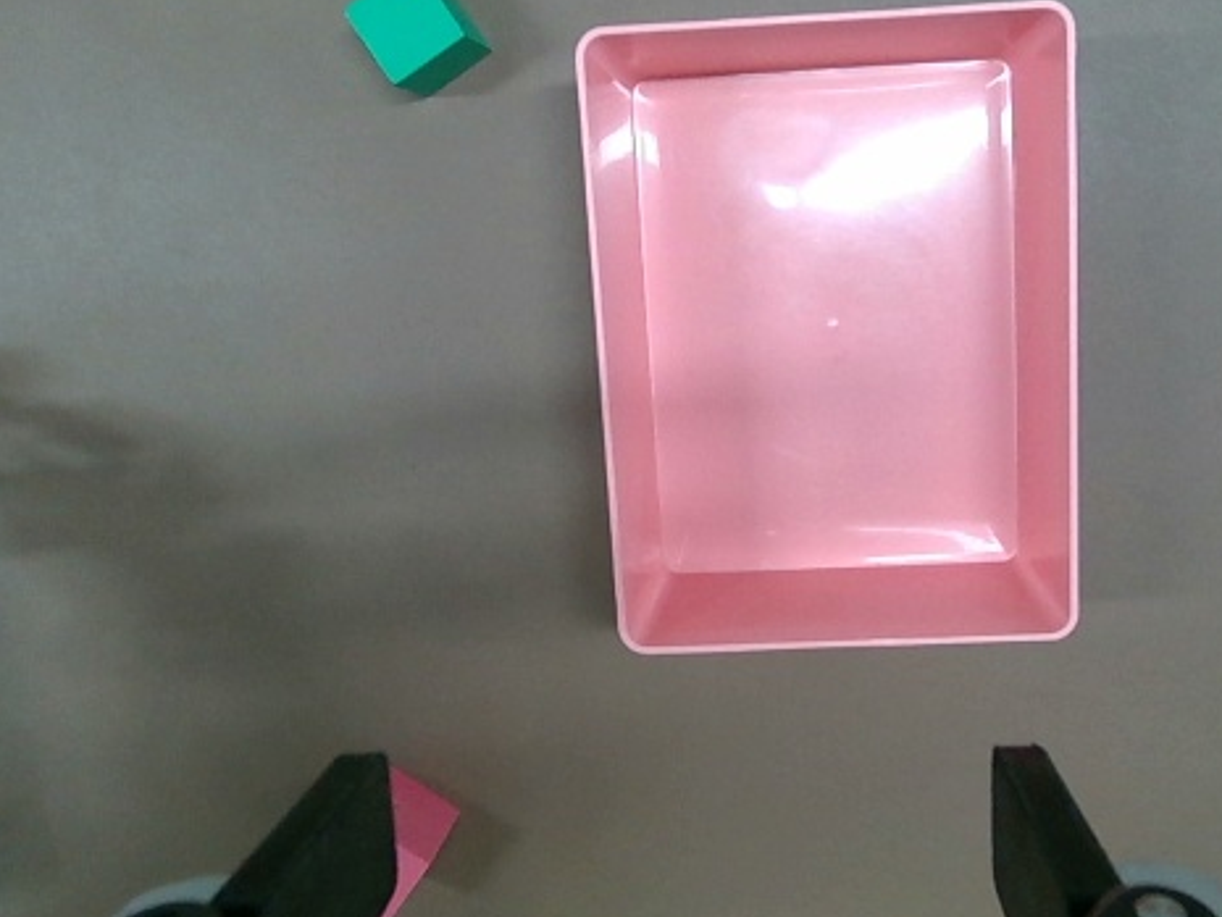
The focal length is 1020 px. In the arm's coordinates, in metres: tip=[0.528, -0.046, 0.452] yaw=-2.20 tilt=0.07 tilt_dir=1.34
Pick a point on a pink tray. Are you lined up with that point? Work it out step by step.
Pink tray: pixel (834, 613)
Spot straight below the gripper: (786, 383)
Error right in the picture ≈ 0.028 m
Error up in the picture ≈ -0.122 m
Picture right, in the arm's axes = (cos(yaw), sin(yaw)) = (cos(-2.20), sin(-2.20)) = (-0.589, -0.808)
Picture up, in the arm's axes = (-sin(yaw), cos(yaw)) = (0.808, -0.589)
Move = error right · picture right + error up · picture up = 0.028 · (-0.589, -0.808) + (-0.122) · (0.808, -0.589) = (-0.115, 0.049) m
Goal = tip + move = (0.528, -0.046) + (-0.115, 0.049) = (0.413, 0.003) m
Distance to move = √((-0.115)² + 0.049²) = 0.125 m
Lined up (within 0.02 m)? 0.125 ≥ 0.02, so no
